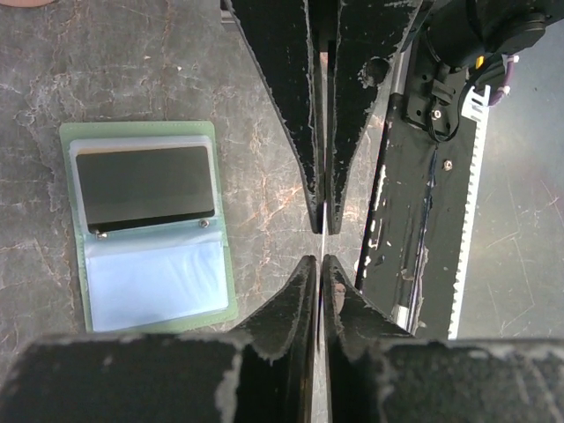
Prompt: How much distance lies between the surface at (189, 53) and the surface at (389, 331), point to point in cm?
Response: approximately 30.1 centimeters

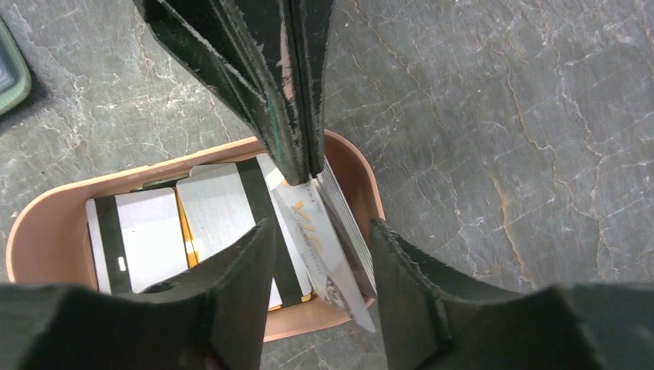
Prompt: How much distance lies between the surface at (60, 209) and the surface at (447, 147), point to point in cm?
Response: approximately 22.7 centimeters

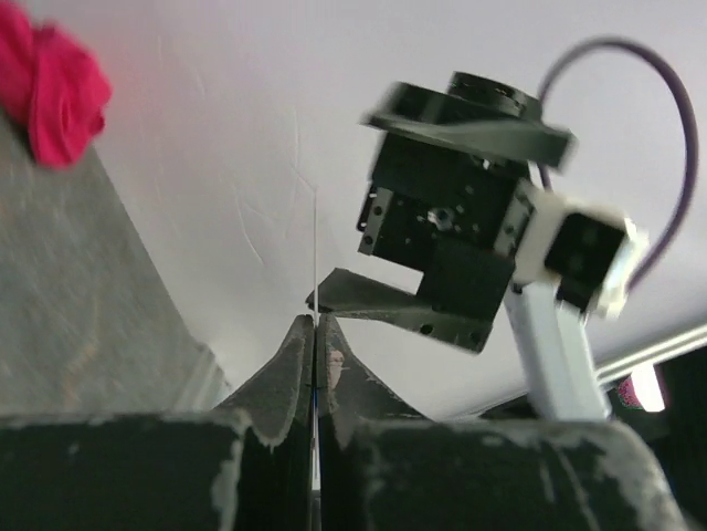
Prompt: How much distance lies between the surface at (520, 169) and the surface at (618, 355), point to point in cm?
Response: approximately 68.8 centimeters

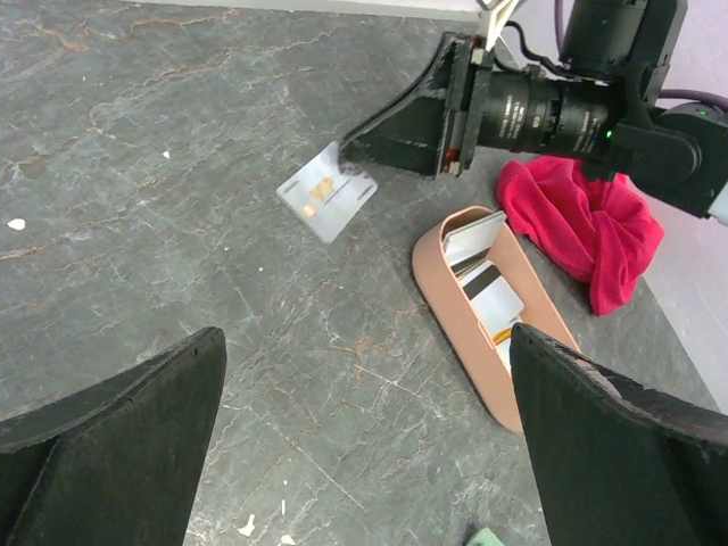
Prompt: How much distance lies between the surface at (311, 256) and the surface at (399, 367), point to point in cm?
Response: approximately 10.6 centimeters

